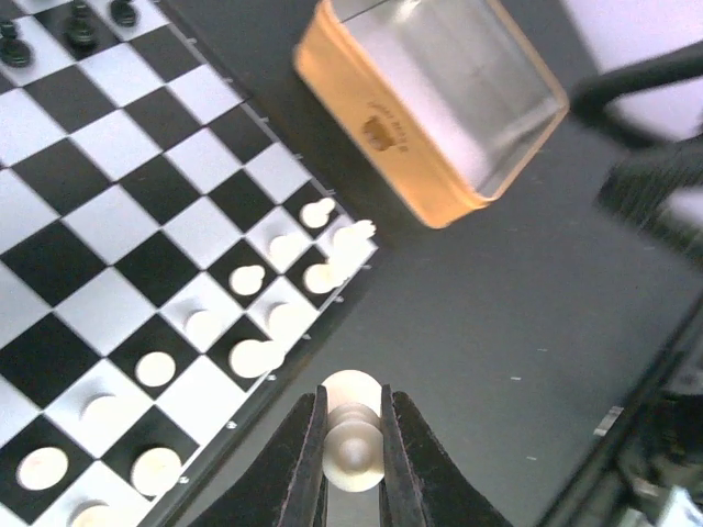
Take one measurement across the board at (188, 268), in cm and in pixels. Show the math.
Real size ≈ 25.5 cm
Endpoints: (188, 38), (188, 486)
Size in the image = 486 - 38 = 448 px
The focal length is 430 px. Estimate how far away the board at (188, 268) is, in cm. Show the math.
Distance from the camera = focal length × real size / size in the image = 430 × 25.5 / 448 = 24.5 cm
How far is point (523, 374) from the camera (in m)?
0.351
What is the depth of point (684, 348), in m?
0.478
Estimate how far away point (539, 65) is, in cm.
38.0
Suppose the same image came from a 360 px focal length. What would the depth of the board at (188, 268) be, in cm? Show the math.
Distance from the camera = focal length × real size / size in the image = 360 × 25.5 / 448 = 20.5 cm
